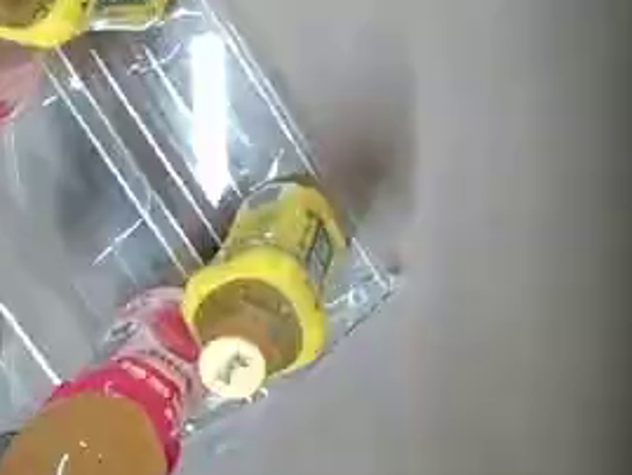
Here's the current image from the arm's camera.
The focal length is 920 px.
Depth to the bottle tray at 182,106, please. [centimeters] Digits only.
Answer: 57.6
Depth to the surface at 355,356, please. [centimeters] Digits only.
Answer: 61.1
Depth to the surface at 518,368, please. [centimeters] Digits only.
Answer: 60.2
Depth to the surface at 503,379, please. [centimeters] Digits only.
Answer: 60.5
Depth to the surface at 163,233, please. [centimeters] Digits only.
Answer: 59.8
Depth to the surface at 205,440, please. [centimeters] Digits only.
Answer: 64.0
